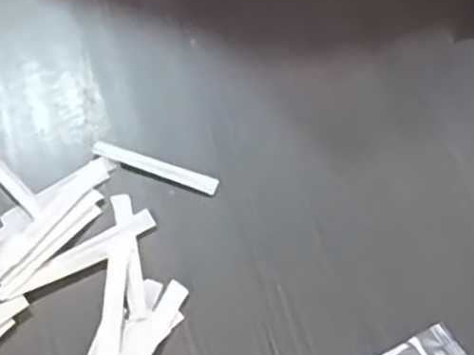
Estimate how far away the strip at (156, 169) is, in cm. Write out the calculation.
Edges: (94, 145), (217, 189)
Real span ~ 9.2 cm
Span in pixels = sqrt((217 - 94)**2 + (189 - 145)**2) = 131 px
Focal length ~ 740 px
Distance from the camera = focal length * real span / span in pixels = 740 * 9.2 / 131 = 52.0 cm
